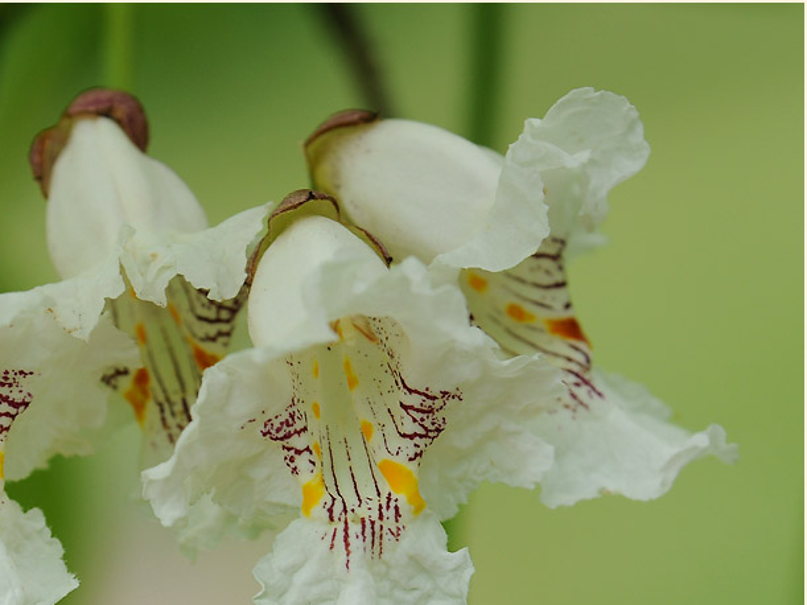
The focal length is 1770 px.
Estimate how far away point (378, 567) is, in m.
0.157
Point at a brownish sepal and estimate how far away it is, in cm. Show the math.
Position in the image: (300, 210)
Opposite edges: (266, 230), (378, 239)
Size in the image = √((378 - 266)² + (239 - 230)²) = 112 px
Real size ≈ 1.0 cm
Depth = focal length · real size / size in the image = 1770 · 1.0 / 112 = 15.8 cm
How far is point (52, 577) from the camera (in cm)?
16.1
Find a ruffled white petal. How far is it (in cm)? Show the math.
Position in the image: (365, 599)
Opposite edges: (256, 596), (465, 604)
Size in the image = √((465 - 256)² + (604 - 596)²) = 209 px
Real size ≈ 1.8 cm
Depth = focal length · real size / size in the image = 1770 · 1.8 / 209 = 15.2 cm
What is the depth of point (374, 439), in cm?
16.0
